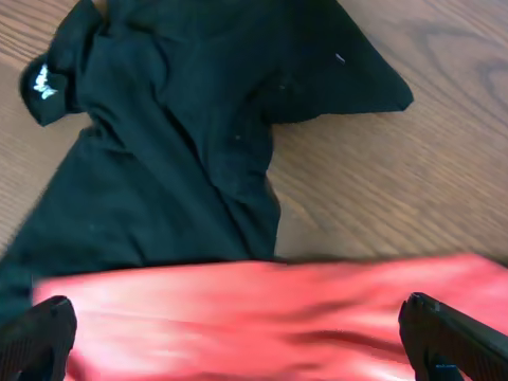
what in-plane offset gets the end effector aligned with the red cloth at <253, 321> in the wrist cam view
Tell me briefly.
16 millimeters right and 199 millimeters down in the gripper's frame.

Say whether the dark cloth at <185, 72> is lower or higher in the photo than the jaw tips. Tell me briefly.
In the photo, the dark cloth at <185, 72> appears higher than the jaw tips.

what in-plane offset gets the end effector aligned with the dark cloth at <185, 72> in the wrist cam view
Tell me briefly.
52 millimeters left and 27 millimeters up in the gripper's frame.

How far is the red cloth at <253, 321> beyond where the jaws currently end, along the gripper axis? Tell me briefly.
Something like 183 millimeters.

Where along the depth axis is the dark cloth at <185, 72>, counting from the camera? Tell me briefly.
Somewhere near 343 millimeters.

